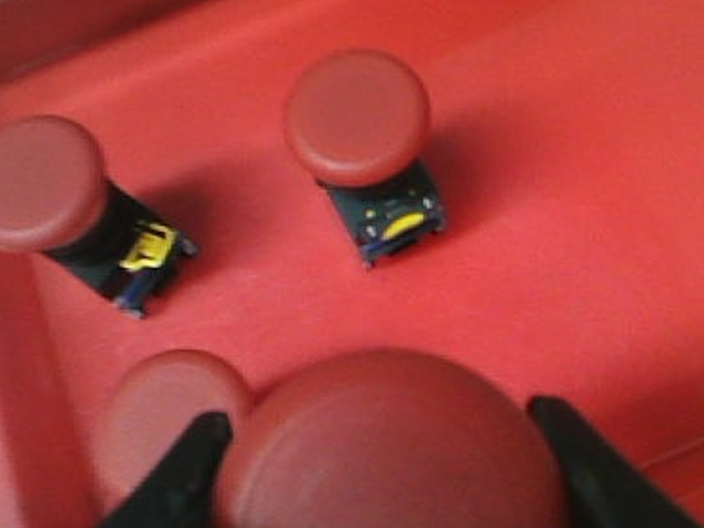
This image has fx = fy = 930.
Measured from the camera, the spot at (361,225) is 0.267m away.
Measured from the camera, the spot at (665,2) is 0.317m away.
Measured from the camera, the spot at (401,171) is 0.260m away.
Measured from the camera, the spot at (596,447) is 0.093m away.
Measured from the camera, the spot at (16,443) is 0.271m away.
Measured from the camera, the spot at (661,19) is 0.315m away.
